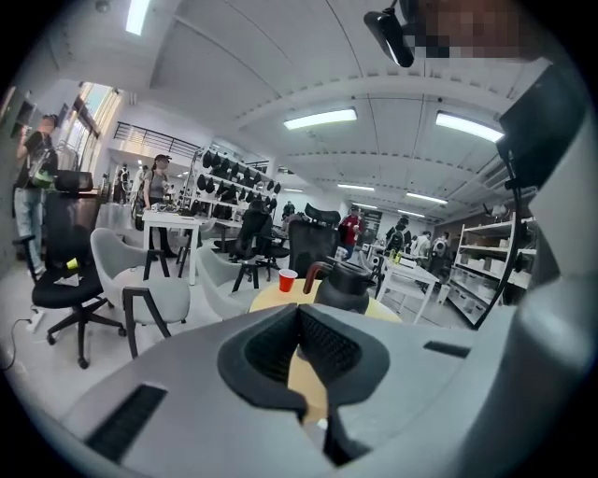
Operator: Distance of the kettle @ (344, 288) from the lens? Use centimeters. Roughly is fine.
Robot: 30
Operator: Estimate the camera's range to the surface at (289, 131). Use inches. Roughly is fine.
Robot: 109
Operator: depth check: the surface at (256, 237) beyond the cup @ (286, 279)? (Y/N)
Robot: Y.
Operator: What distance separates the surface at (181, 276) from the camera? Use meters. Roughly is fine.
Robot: 1.51
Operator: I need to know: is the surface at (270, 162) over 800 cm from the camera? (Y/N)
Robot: N.
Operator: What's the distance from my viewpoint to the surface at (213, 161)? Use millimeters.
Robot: 2059
